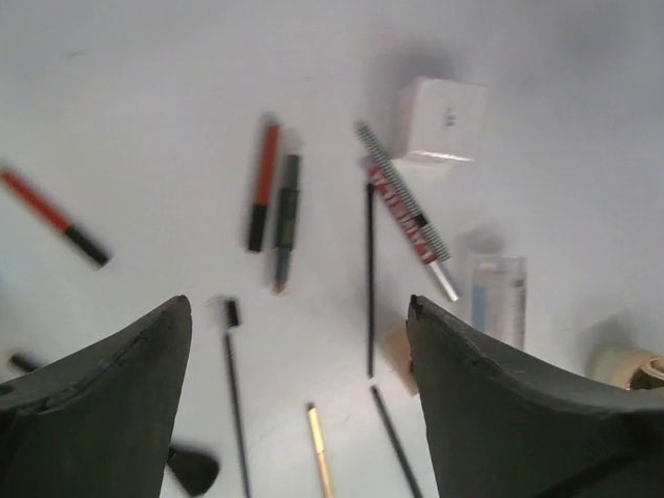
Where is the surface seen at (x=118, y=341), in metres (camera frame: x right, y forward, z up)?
(-0.049, 0.098, -0.021)

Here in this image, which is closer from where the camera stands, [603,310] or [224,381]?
[224,381]

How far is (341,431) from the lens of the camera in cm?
39.0

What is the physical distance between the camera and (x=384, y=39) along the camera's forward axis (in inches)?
14.45

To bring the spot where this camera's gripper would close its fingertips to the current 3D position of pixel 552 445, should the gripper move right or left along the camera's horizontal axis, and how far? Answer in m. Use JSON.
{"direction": "right", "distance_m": 0.042}

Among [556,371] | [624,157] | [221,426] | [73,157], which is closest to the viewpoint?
[556,371]

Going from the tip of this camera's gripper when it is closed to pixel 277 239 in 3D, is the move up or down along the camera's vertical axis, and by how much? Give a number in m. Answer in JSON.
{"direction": "up", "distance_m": 0.026}

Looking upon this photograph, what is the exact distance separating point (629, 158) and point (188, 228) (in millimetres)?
387

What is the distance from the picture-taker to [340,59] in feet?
1.191

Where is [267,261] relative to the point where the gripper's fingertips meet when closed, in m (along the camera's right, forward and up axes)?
(-0.043, 0.219, 0.008)

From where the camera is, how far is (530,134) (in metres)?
0.392

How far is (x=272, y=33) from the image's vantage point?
1.158 feet

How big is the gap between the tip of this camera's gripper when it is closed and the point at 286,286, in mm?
223

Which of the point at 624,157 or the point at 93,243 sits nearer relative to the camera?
the point at 93,243

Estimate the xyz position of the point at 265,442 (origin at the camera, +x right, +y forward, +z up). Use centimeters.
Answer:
(-5.9, 38.0, -16.7)

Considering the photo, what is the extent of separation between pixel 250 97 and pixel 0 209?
8.53 inches

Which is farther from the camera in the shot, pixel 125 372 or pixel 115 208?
pixel 115 208

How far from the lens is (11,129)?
1.079 feet

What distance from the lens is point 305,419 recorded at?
384mm

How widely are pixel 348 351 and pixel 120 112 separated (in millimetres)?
269

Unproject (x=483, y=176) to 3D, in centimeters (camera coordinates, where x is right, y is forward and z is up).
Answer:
(12.9, 38.9, 6.2)

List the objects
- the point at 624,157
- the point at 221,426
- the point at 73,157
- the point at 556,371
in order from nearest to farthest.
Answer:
the point at 556,371 → the point at 73,157 → the point at 221,426 → the point at 624,157

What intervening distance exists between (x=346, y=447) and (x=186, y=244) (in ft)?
0.736

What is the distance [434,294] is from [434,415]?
0.278m

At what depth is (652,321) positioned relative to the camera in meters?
0.424

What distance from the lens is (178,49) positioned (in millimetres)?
343

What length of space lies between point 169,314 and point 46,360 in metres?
0.303
